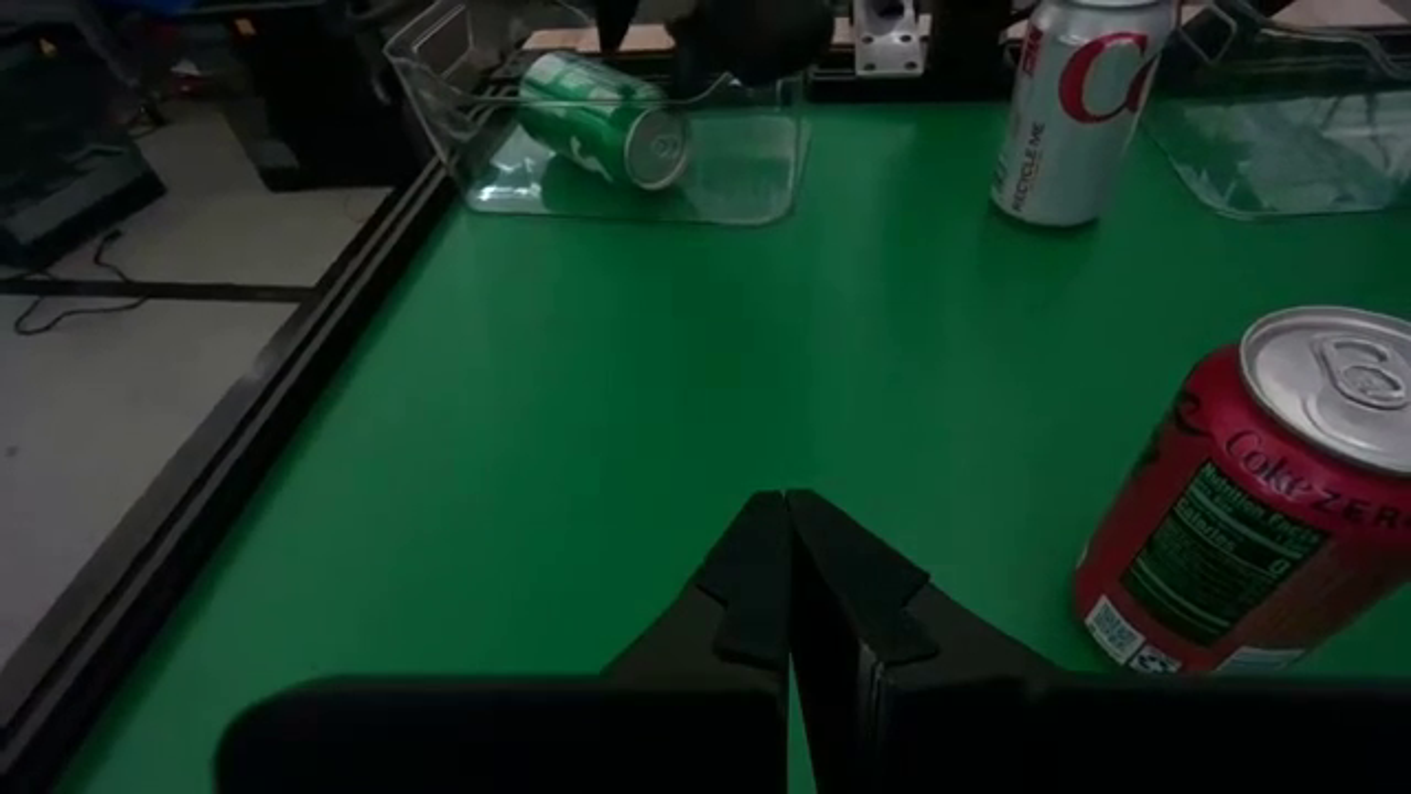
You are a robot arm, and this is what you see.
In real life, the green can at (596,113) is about 12.0cm long.
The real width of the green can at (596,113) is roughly 6.2cm.
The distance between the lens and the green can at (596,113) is 43.8cm.
